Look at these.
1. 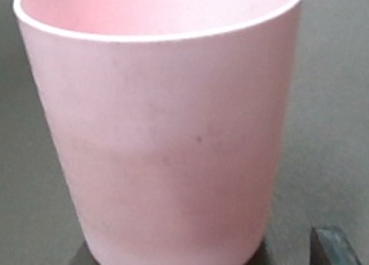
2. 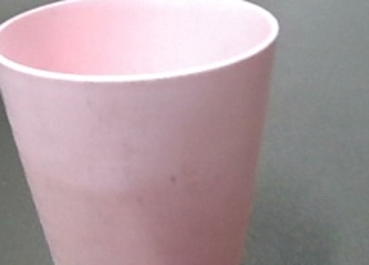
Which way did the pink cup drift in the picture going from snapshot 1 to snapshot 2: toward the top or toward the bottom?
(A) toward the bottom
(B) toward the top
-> A
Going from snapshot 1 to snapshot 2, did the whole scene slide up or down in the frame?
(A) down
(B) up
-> A
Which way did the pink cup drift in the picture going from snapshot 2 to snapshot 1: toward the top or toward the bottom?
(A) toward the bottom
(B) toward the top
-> B
